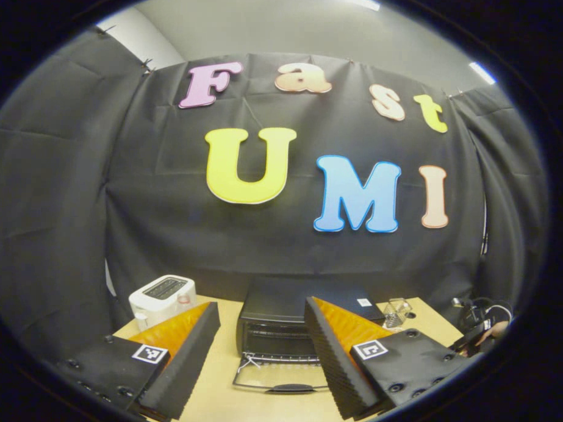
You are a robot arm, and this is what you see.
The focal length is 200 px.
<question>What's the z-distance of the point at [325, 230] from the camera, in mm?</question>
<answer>Estimated at 706 millimetres.</answer>
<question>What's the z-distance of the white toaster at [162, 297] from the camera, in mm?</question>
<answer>Estimated at 406 millimetres.</answer>
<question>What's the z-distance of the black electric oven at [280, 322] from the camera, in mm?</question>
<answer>Estimated at 349 millimetres.</answer>
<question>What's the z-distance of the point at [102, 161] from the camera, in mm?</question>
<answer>Estimated at 560 millimetres.</answer>
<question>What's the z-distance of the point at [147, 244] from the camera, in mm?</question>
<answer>Estimated at 682 millimetres.</answer>
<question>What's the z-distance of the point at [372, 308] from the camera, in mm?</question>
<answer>Estimated at 394 millimetres.</answer>
